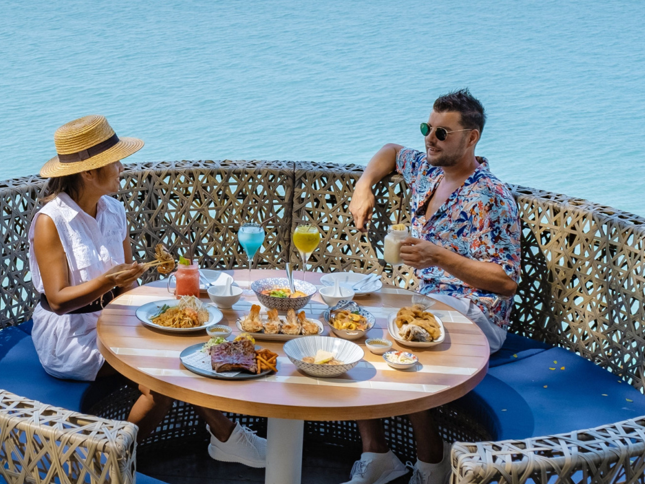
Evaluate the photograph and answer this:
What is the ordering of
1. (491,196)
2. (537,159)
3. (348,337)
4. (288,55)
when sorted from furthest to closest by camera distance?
(288,55) → (537,159) → (491,196) → (348,337)

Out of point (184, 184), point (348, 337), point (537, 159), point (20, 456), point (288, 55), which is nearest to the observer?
point (20, 456)

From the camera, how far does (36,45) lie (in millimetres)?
14321

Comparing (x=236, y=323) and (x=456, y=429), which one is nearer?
(x=236, y=323)

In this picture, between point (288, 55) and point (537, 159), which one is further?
point (288, 55)

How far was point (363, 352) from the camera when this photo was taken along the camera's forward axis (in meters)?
2.43

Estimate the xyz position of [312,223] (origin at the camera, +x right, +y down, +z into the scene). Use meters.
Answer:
(-0.05, -0.08, 3.97)

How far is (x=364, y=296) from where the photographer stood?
9.84 ft

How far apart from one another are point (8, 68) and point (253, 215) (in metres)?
10.7

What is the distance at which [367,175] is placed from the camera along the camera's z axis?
12.2 feet

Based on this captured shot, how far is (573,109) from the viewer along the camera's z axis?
12.8m

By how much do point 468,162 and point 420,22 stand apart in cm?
1338

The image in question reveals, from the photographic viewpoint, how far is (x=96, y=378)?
3020 mm

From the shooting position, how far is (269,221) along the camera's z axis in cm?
398

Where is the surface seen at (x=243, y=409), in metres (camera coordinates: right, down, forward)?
(-0.20, 0.42, 2.17)

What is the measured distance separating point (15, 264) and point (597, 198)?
7.94m

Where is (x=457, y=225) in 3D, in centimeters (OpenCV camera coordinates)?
(52, -6, 334)

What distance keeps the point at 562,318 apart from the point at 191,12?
45.5 feet

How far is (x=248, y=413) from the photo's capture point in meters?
2.20

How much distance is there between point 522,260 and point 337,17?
13221 millimetres

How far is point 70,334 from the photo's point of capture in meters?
2.94

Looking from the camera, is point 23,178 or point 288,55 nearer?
point 23,178

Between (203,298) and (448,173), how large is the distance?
45.0 inches
